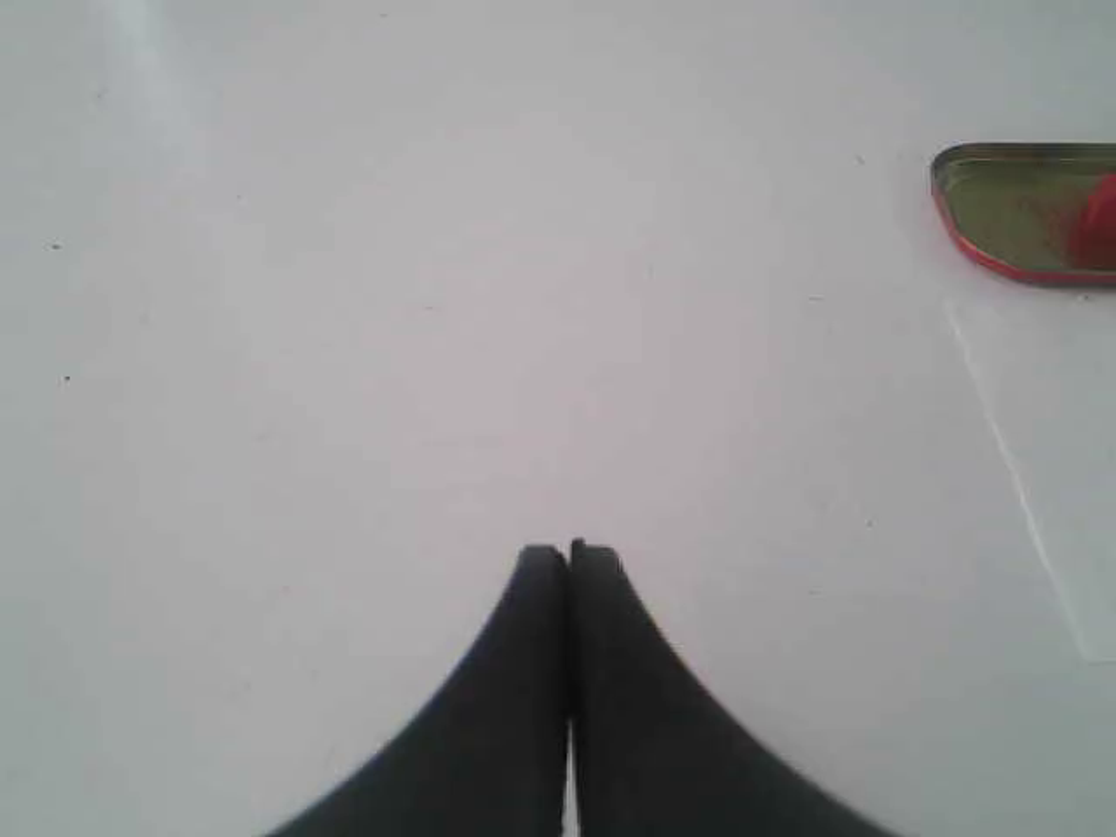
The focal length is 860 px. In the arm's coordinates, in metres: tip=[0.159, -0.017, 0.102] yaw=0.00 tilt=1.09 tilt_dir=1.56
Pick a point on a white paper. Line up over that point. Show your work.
White paper: pixel (1047, 438)
Going straight down, the gripper lands at: (545, 828)
Gap right in the picture ~ 0.159 m
Gap up in the picture ~ 0.117 m
Picture right, in the arm's axes = (cos(yaw), sin(yaw)) = (cos(0.00), sin(0.00)) = (1.000, 0.000)
Picture up, in the arm's axes = (-sin(yaw), cos(yaw)) = (0.000, 1.000)
Move = gap right * picture right + gap up * picture up = 0.159 * (1.000, 0.000) + 0.117 * (0.000, 1.000) = (0.159, 0.117) m
New position = tip + move = (0.159, -0.017) + (0.159, 0.117) = (0.318, 0.100) m
Length of the move = sqrt(0.159**2 + 0.117**2) = 0.197 m
Lined up before moving (within 0.02 m)? 0.197 >= 0.02, so no
